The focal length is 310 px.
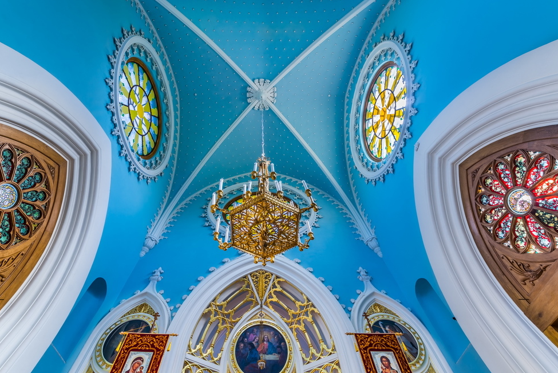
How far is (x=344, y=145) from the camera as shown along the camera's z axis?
31.1 feet

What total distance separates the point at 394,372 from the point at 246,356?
3.05m

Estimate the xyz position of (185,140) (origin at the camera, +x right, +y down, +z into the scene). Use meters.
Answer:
(-2.91, -1.44, 9.33)

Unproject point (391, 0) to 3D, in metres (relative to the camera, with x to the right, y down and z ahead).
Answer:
(2.48, -4.13, 6.86)

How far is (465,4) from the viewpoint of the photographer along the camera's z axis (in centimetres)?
469

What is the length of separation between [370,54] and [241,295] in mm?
6874

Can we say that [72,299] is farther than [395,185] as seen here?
No

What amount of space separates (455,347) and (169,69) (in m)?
9.19

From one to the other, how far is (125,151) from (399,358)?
21.5ft

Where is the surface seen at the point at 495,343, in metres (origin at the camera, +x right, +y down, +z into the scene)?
(3.07, 2.23, 4.63)

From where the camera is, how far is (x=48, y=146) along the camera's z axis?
4.77 meters

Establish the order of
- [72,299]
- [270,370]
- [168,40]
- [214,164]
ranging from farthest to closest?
1. [214,164]
2. [168,40]
3. [270,370]
4. [72,299]

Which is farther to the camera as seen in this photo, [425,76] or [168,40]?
[168,40]

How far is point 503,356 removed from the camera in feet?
14.8

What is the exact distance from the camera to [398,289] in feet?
23.3

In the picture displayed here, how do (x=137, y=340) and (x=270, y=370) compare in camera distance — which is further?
(x=270, y=370)

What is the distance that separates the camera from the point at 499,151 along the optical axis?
4.85 m

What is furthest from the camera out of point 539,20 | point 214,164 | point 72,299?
point 214,164

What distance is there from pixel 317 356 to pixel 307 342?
22.0 inches

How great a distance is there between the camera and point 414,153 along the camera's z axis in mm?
6121

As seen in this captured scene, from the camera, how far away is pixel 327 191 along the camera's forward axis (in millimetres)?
9757

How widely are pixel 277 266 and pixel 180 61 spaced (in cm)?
618

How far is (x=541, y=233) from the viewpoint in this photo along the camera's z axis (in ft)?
14.5
